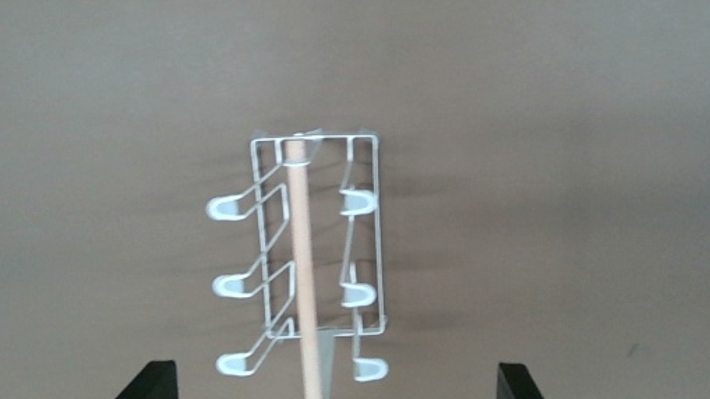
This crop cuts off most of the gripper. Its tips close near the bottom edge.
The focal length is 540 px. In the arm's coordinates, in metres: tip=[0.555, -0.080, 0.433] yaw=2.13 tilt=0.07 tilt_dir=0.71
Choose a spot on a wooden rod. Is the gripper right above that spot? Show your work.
Wooden rod: pixel (297, 147)
Spot straight below the gripper: (354, 215)
Error right in the image ~ -0.042 m
Error up in the image ~ 0.058 m
Image right, in the arm's axes = (cos(yaw), sin(yaw)) = (cos(2.13), sin(2.13)) = (-0.531, 0.848)
Image up, in the arm's axes = (-sin(yaw), cos(yaw)) = (-0.848, -0.531)
Move = error right * image right + error up * image up = -0.042 * (-0.531, 0.848) + 0.058 * (-0.848, -0.531) = (-0.027, -0.066) m
Goal = tip + move = (0.555, -0.080) + (-0.027, -0.066) = (0.528, -0.146) m
Length of the move = sqrt((-0.027)**2 + (-0.066)**2) = 0.071 m
Lined up (within 0.02 m)? 0.071 >= 0.02, so no
